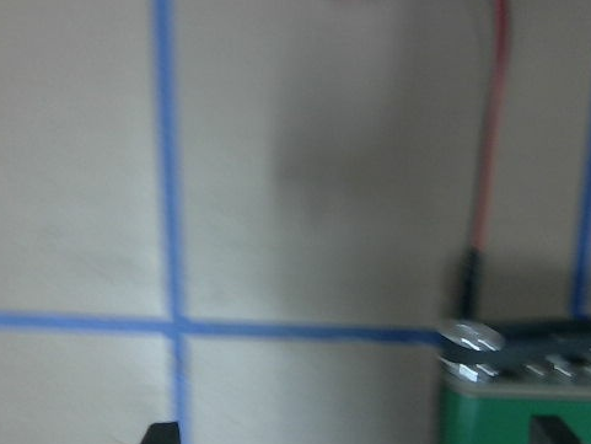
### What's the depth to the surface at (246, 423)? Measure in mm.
Approximately 353 millimetres

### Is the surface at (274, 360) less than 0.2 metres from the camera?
No

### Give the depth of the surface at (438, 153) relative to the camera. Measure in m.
Approximately 0.320 metres

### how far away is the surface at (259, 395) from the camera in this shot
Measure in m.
Approximately 0.349 metres

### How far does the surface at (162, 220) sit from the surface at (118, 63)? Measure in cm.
Approximately 8.9 centimetres

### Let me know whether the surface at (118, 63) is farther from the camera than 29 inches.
No

